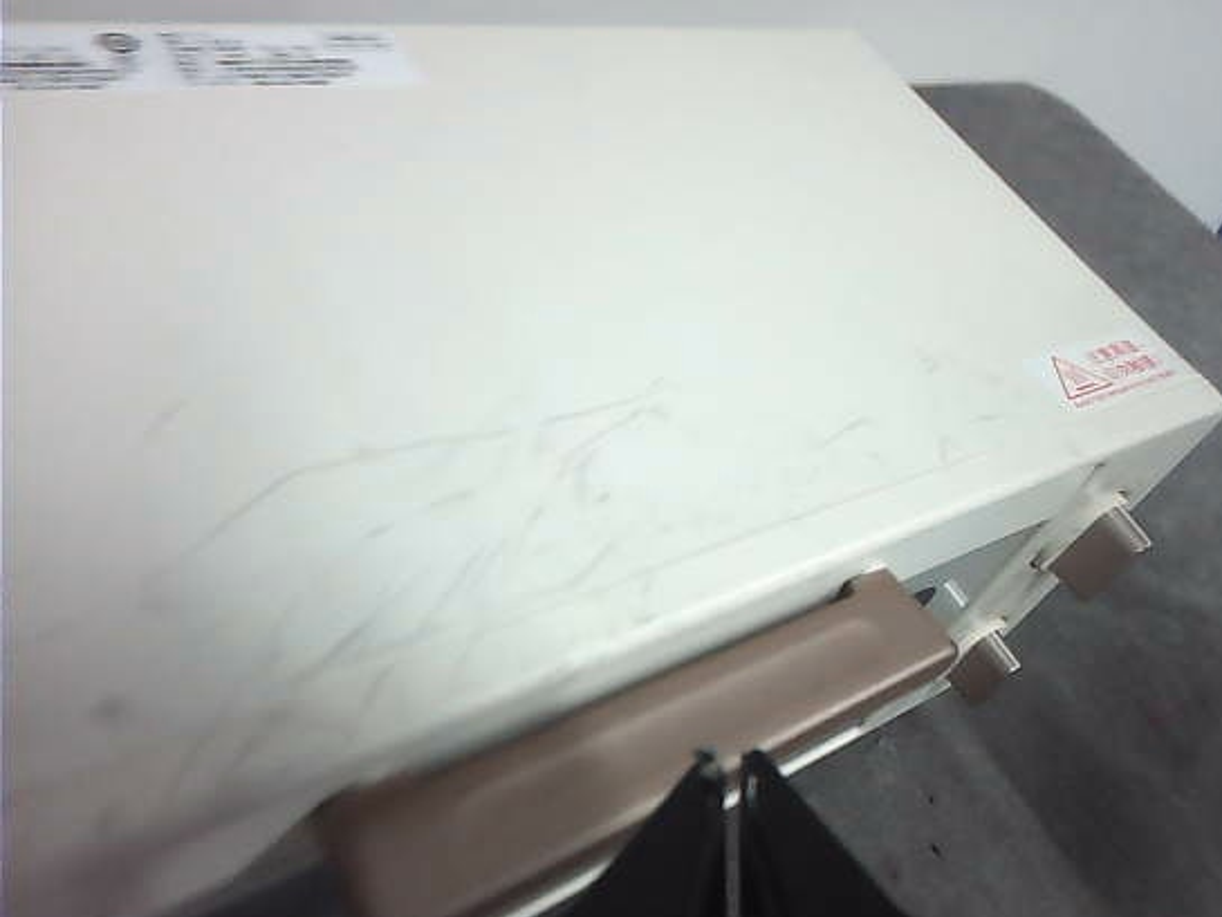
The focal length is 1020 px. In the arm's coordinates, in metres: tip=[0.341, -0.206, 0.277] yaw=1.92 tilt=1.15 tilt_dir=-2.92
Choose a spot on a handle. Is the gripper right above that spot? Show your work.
Handle: pixel (606, 776)
Spot straight below the gripper: (660, 886)
Error right in the image ≈ -0.009 m
Error up in the image ≈ 0.026 m
Image right, in the arm's axes = (cos(yaw), sin(yaw)) = (cos(1.92), sin(1.92)) = (-0.342, 0.940)
Image up, in the arm's axes = (-sin(yaw), cos(yaw)) = (-0.940, -0.342)
Move = error right × image right + error up × image up = -0.009 × (-0.342, 0.940) + 0.026 × (-0.940, -0.342) = (-0.021, -0.017) m
New position = tip + move = (0.341, -0.206) + (-0.021, -0.017) = (0.320, -0.223) m
Length of the move = √((-0.021)² + (-0.017)²) = 0.027 m
Lined up (within 0.02 m)? 0.027 ≥ 0.02, so no
